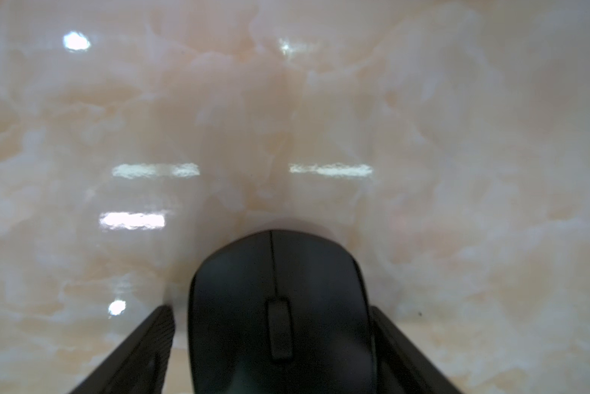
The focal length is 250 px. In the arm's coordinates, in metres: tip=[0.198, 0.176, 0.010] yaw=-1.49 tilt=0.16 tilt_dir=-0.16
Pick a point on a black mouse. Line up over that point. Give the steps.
Black mouse: pixel (304, 348)
Spot straight below the gripper: (269, 324)
Error right in the picture ≈ 0.010 m
Error up in the picture ≈ 0.010 m, ignoring height (the point only appears below the landing spot because of the viewpoint)
Picture right, in the arm's axes = (cos(yaw), sin(yaw)) = (cos(-1.49), sin(-1.49)) = (0.081, -0.997)
Picture up, in the arm's axes = (-sin(yaw), cos(yaw)) = (0.997, 0.081)
Move = error right * picture right + error up * picture up = 0.010 * (0.081, -0.997) + 0.010 * (0.997, 0.081) = (0.011, -0.009) m
New position = tip + move = (0.198, 0.176) + (0.011, -0.009) = (0.209, 0.167) m
Distance to move = sqrt(0.011^2 + (-0.009)^2) = 0.014 m
Already lined up (within 0.02 m)? 0.014 < 0.02, so yes
